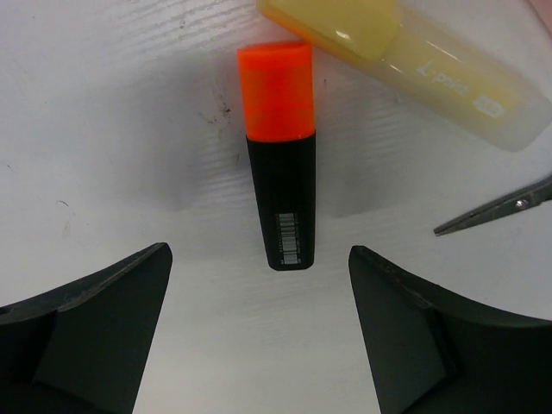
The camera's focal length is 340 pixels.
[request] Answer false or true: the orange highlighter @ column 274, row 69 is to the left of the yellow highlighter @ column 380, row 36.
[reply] true
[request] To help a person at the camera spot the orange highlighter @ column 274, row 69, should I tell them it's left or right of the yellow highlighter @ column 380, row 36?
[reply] left
